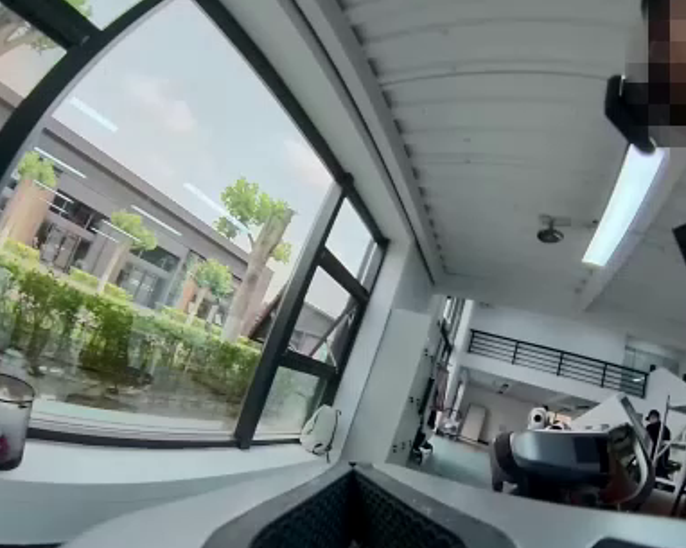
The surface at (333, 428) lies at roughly 1.73 m from the camera.
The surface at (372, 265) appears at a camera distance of 2.37 m.
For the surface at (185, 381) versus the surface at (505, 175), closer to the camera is the surface at (185, 381).
